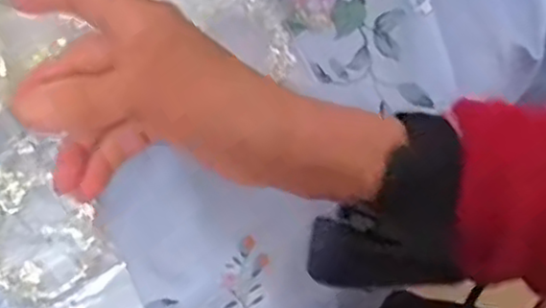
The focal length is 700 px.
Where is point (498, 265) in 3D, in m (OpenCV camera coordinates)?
(0.094, 0.046, 0.298)

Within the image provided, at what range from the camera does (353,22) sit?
1.331ft

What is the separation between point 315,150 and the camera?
0.926 ft

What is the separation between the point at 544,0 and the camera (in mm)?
406

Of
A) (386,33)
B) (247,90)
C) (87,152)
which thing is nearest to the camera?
(247,90)

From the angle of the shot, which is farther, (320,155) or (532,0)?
(532,0)

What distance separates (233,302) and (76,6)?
0.528 feet

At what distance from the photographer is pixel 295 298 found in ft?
1.178

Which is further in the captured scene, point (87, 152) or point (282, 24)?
point (282, 24)

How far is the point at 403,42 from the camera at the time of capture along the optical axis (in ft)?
1.299

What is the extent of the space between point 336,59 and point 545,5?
0.401ft

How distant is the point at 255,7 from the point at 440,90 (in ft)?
0.362

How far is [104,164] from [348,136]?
0.119 m

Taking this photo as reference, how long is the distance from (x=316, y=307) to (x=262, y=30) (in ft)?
0.499

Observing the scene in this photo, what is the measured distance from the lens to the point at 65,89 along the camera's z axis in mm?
299

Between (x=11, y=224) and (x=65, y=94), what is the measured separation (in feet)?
0.307

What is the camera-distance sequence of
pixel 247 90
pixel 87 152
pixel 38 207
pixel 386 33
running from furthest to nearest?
pixel 386 33, pixel 38 207, pixel 87 152, pixel 247 90

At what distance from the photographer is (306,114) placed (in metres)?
0.281

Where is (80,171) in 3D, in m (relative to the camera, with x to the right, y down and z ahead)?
(-0.090, 0.008, 0.321)

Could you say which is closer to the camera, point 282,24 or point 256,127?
point 256,127

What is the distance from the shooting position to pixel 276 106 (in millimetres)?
279

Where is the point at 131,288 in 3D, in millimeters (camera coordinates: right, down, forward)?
(-71, 68, 350)

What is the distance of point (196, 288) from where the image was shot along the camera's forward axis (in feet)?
1.161
